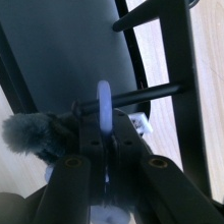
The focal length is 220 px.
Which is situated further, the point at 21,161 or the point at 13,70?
the point at 21,161

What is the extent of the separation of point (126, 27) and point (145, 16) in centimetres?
6.1

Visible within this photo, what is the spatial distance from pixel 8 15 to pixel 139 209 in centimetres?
24.7

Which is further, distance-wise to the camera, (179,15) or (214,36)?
(214,36)

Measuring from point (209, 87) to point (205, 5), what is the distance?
9.4cm

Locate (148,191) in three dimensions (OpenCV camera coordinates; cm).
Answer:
(1.0, 2.4, 6.7)

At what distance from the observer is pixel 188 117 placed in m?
0.090

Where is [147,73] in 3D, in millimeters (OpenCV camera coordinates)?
(41, -46, 276)

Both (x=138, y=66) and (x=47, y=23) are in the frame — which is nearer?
(x=47, y=23)

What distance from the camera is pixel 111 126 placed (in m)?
0.096

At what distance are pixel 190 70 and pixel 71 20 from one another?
20.0cm

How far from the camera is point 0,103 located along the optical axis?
0.874 feet

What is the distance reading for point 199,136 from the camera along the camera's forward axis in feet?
0.282

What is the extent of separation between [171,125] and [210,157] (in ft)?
0.246

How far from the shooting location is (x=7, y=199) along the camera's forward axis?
0.057m

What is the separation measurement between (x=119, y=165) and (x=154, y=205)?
0.020m

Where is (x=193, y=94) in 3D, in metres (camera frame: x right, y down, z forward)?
(0.028, -0.006, 0.082)

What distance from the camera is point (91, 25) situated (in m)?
0.249

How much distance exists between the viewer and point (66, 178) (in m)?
0.062

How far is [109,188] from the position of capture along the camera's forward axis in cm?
8.6

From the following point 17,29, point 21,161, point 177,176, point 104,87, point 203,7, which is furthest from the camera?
point 21,161

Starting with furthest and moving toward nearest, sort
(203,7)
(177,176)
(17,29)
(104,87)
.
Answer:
(203,7) → (17,29) → (104,87) → (177,176)

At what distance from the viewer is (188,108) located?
0.088 metres
